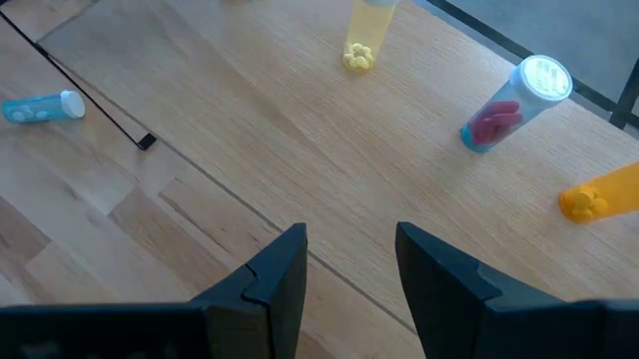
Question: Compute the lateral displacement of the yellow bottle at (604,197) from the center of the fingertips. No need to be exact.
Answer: right 14 cm

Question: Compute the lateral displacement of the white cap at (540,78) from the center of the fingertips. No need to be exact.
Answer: right 9 cm

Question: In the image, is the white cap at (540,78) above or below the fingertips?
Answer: above

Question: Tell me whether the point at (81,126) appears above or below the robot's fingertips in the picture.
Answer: above

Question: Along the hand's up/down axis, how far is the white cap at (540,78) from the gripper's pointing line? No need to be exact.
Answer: up 5 cm

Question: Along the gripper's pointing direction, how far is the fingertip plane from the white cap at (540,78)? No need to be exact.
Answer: 6 cm

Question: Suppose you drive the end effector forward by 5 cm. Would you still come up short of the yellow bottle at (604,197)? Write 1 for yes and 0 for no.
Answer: 1

